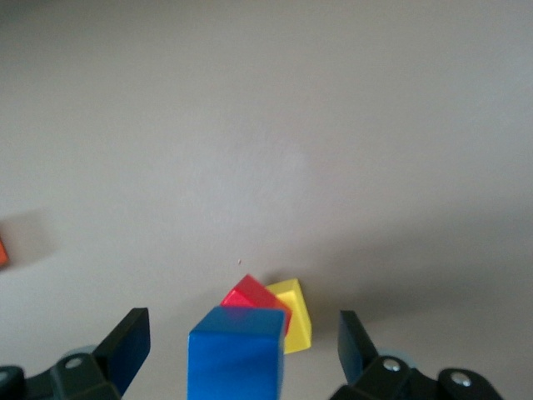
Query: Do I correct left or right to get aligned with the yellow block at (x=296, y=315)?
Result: Right, that's it.
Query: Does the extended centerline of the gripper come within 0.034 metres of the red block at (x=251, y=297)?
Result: Yes.
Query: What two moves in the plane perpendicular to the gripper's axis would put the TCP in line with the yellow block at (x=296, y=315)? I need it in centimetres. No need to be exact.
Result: It's 3 centimetres to the right and 5 centimetres down.
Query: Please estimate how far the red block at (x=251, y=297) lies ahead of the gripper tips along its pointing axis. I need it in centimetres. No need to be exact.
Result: Roughly 6 centimetres.
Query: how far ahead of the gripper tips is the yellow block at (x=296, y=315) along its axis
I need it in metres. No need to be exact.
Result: About 0.10 metres, forward only.
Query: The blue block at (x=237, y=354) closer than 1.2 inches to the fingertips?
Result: Yes.
